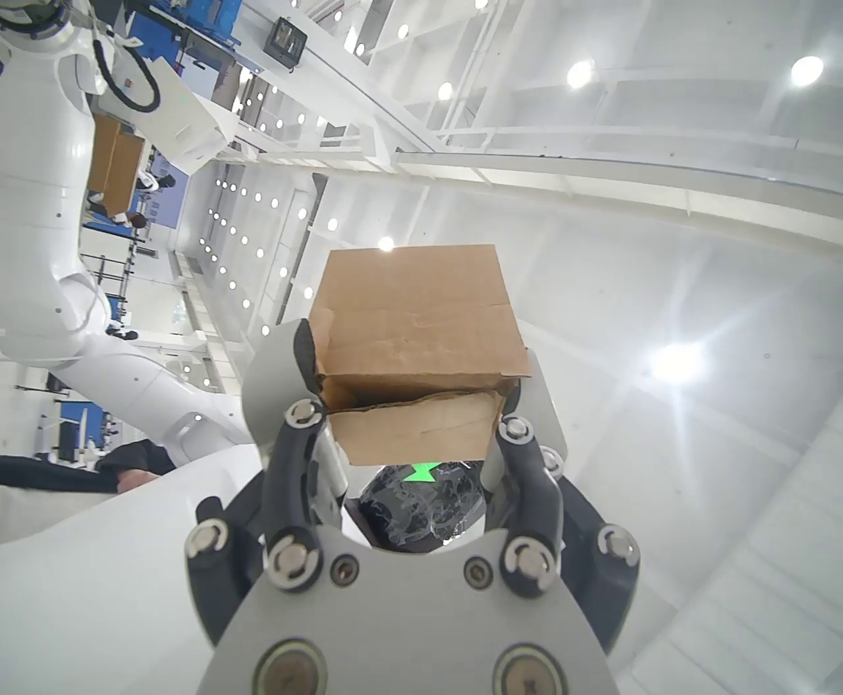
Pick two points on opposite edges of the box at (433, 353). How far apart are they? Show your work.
True size ≈ 7.3 cm
Edge pixels: (316, 360), (524, 348)
Size in the image = √((524 - 316)² + (360 - 348)²) = 208 px
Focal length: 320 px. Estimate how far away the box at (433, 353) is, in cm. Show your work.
Depth = focal length · true size / size in the image = 320 · 7.3 / 208 = 11.2 cm
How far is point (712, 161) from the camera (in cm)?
364.2
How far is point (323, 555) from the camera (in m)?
0.061
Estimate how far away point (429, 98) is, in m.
6.311
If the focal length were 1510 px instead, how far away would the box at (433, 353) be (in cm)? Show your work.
Depth = focal length · true size / size in the image = 1510 · 7.3 / 208 = 53.0 cm
